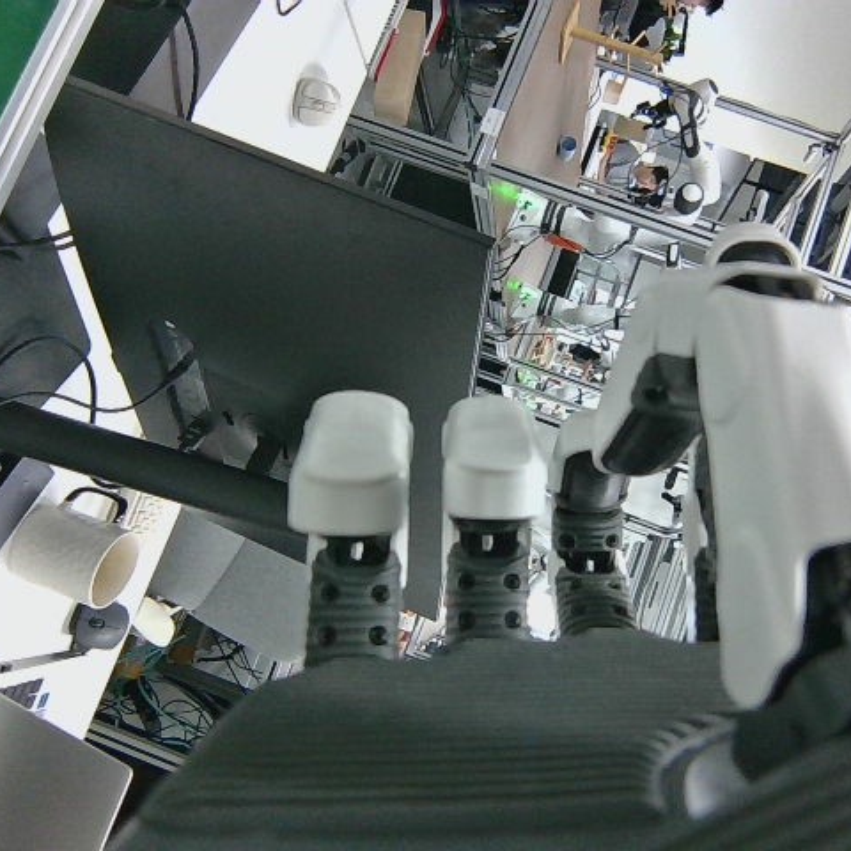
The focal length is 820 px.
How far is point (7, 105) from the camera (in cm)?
26.7
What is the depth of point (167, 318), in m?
0.630
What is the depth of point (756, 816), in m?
0.126
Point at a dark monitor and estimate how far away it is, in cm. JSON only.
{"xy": [307, 284], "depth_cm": 54.7}
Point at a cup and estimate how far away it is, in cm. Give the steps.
Pixel: (82, 557)
Opposite edges: (26, 518), (136, 563)
Size in the image = √((136 - 26)² + (563 - 518)²) = 119 px
Real size ≈ 11.7 cm
Distance = focal length · real size / size in the image = 820 · 11.7 / 119 = 80.6 cm
